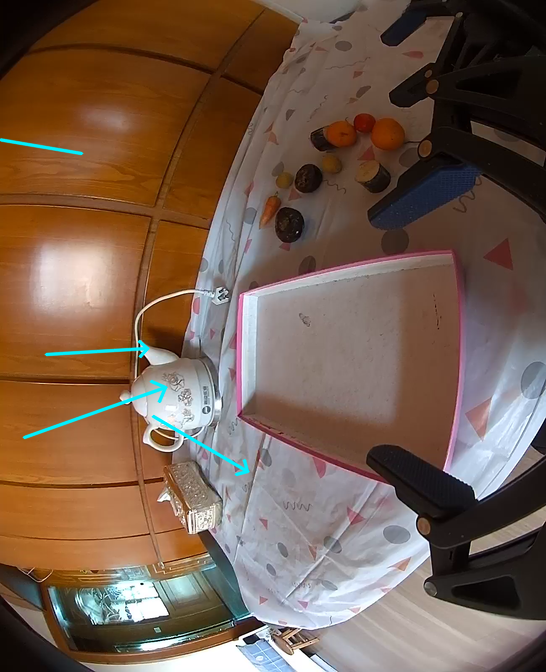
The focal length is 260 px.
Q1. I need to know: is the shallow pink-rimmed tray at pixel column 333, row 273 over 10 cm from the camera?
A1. Yes

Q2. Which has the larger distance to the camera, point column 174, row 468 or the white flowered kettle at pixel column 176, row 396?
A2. Point column 174, row 468

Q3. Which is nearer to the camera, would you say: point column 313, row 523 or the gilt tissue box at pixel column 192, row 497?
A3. Point column 313, row 523

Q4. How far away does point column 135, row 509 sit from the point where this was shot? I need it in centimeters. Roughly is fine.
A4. 63 cm

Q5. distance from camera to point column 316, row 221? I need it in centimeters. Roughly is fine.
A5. 31 cm

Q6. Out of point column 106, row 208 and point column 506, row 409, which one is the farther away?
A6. Point column 106, row 208

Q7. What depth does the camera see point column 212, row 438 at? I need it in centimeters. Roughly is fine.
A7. 52 cm

